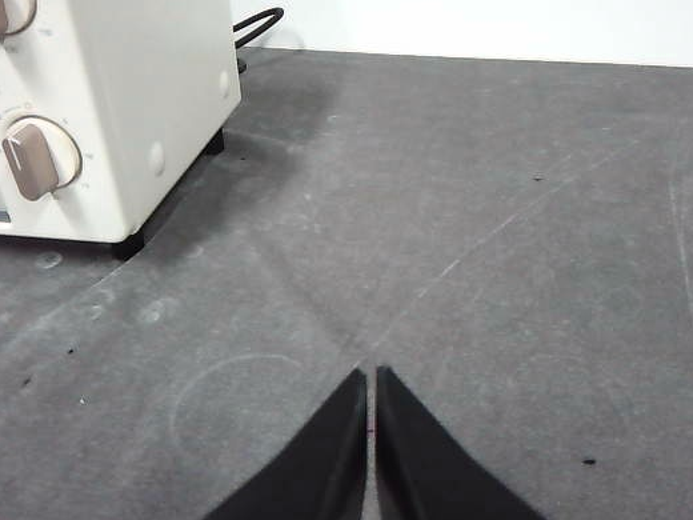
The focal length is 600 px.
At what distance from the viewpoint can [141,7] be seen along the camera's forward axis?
0.32 meters

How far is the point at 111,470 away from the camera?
24.3 centimetres

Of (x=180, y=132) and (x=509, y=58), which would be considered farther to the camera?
(x=509, y=58)

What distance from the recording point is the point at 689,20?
2.050 ft

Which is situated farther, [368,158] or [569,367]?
[368,158]

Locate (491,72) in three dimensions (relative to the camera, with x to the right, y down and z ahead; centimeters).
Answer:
(15.6, -20.3, 64.0)

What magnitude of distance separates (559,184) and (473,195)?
6.7 centimetres

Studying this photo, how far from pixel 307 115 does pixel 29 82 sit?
0.959 ft

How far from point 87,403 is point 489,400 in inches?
6.98

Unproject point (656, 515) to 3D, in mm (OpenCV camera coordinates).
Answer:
(115, 95, 223)

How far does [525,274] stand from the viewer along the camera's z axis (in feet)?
1.14

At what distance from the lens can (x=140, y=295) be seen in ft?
1.09

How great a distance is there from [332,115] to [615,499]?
402 mm

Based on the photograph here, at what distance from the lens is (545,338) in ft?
0.99

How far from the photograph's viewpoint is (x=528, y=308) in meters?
0.32

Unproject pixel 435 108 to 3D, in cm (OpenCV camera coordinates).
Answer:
(8.3, -14.2, 55.6)

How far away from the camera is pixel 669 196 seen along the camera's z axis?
420 millimetres

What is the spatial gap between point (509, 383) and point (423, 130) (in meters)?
0.29

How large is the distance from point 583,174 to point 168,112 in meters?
0.30

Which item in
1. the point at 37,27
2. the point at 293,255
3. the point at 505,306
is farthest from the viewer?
the point at 293,255

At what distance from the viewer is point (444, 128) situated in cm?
52.1

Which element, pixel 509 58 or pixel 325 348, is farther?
pixel 509 58

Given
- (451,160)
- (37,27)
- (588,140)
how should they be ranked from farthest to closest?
(588,140)
(451,160)
(37,27)
